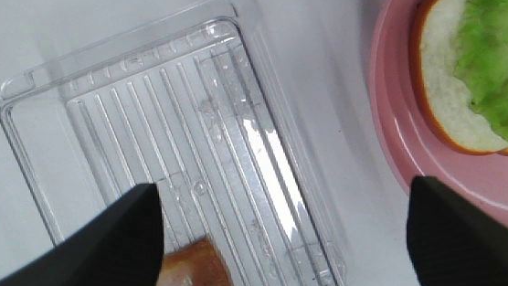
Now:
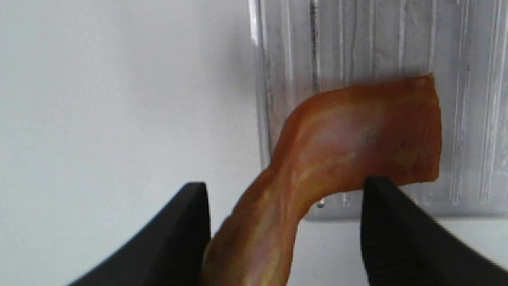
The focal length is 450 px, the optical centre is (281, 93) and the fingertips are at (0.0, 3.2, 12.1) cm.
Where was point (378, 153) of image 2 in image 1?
out of view
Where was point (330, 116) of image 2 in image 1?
[159, 280]
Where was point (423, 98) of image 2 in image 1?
[205, 253]
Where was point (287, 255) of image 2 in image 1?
out of view
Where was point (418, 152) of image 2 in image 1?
out of view
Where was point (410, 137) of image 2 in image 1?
[207, 278]
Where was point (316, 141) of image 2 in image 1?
out of view
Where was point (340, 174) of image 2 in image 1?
out of view
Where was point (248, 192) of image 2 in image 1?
out of view
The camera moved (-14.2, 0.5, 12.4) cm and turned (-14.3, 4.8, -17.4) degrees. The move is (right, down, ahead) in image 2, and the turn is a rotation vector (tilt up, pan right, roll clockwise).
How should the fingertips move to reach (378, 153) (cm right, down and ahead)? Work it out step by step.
Same point in image 1: out of view, so can't triangulate
Estimated depth ≈ 17.5 cm
Right of the camera = (x - centre x) * depth / focal length = (378 - 281) * 17.5 / 450 = 3.8 cm
Down from the camera = (y - centre y) * depth / focal length = (153 - 93) * 17.5 / 450 = 2.3 cm
From the fingertips = (right, down, depth) - fingertips = (3.8, 2.3, 17.5) - (0.0, 3.2, 12.1) = (3.8, -0.9, 5.4) cm
Would the fingertips close on that exact spot? no
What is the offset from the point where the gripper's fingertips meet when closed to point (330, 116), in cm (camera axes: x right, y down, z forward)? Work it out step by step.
Same point in image 1: (159, 280)
Lens distortion: small
Without the rotation = (159, 280) rotated by (14.3, -4.8, 17.4) degrees = (93, 115)
Disparity in x = 93 - 330 = -237 px
Pixels from centre = 93 - 281 = -188 px
Depth = (focal length * move right - pixels from centre * move ahead) / disparity = (450 * (-14.2) - (-188) * 12.4) / (-237) = (-6390 - (-2331.2)) / (-237) = -4058.8 / (-237) = 17.1 cm
Right of the camera = (x - centre x) * depth / focal length = (330 - 281) * 17.1 / 450 = 1.9 cm
Down from the camera = (y - centre y) * depth / focal length = (116 - 93) * 17.1 / 450 = 0.9 cm
From the fingertips = (right, down, depth) - fingertips = (1.9, 0.9, 17.1) - (0.0, 3.2, 12.1) = (1.9, -2.3, 5.0) cm
Would the fingertips close on that exact spot? no
